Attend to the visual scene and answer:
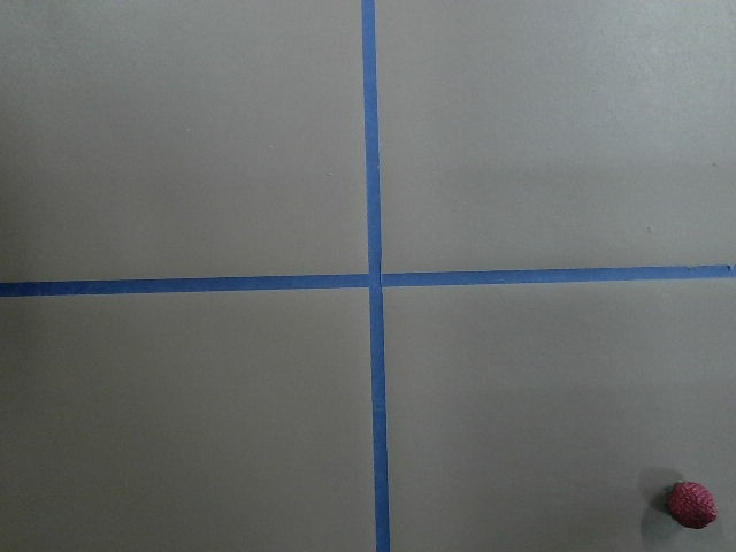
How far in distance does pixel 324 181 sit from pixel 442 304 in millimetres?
124

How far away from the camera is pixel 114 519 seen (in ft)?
1.239

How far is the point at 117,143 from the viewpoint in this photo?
389 mm

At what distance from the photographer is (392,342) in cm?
38.8

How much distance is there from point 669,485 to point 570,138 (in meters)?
0.265

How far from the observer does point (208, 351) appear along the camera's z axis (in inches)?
15.14

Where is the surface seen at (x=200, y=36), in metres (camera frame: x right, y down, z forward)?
(-0.124, -0.180, 0.395)

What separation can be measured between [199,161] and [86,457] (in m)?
0.226

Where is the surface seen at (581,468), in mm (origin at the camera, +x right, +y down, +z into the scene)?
(154, 137, 387)

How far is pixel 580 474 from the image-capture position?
38.7cm

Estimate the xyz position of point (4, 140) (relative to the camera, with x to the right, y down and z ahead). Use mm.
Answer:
(-265, -101, 387)

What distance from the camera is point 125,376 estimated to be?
15.05 inches

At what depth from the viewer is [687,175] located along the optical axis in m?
0.400

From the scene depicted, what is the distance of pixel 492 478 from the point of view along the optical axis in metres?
0.385

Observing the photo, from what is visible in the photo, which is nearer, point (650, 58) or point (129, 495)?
point (129, 495)

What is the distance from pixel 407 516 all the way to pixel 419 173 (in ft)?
0.816

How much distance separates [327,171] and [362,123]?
0.146 feet

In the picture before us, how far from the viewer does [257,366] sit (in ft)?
1.263

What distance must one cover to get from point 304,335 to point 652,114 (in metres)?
0.308
